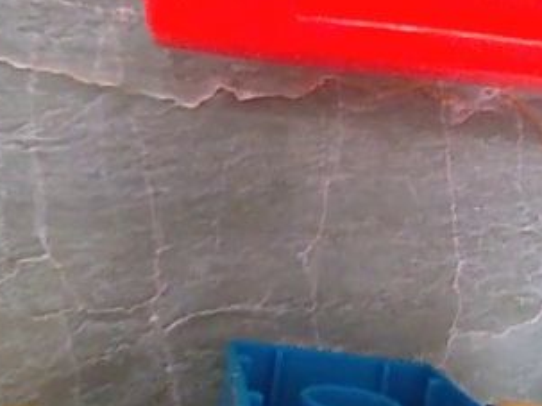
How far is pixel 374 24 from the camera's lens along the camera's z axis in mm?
72

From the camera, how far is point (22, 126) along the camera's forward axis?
3.95 inches

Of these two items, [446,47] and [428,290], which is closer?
[446,47]

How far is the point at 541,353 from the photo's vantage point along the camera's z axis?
0.111 m

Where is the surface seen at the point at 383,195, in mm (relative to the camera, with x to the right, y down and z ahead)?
(17, -1, 107)

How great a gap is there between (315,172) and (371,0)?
3.9cm

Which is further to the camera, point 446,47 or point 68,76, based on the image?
point 68,76

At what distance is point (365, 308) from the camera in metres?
0.107

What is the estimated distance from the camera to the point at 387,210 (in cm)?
10.7

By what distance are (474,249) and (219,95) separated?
0.149 feet

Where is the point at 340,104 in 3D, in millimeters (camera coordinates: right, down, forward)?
(10, -15, 106)

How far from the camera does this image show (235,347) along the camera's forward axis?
0.099 metres

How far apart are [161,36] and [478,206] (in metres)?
0.058

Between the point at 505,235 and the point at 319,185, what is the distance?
1.18 inches

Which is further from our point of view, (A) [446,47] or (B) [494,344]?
(B) [494,344]

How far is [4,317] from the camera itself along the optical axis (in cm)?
10.1

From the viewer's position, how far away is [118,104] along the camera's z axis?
10.2 centimetres

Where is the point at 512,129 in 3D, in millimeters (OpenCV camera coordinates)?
(37, -11, 109)

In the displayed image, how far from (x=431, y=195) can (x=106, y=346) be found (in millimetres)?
54

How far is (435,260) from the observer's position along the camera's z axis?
108 millimetres

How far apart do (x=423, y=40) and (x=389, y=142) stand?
3.4cm
